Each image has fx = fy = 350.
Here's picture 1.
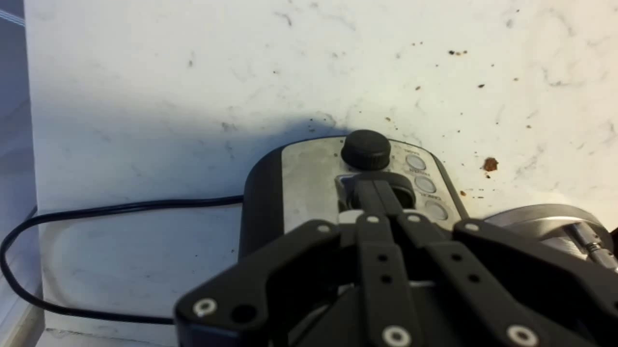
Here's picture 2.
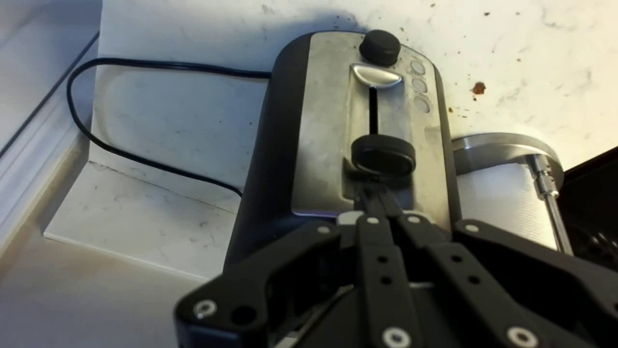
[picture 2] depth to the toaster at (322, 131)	203mm
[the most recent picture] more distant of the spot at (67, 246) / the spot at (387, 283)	the spot at (67, 246)
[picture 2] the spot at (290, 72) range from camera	245mm
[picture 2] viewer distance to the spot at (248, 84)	335mm
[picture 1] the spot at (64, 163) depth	248mm
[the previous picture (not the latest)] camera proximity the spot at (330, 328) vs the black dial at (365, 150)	the spot at (330, 328)
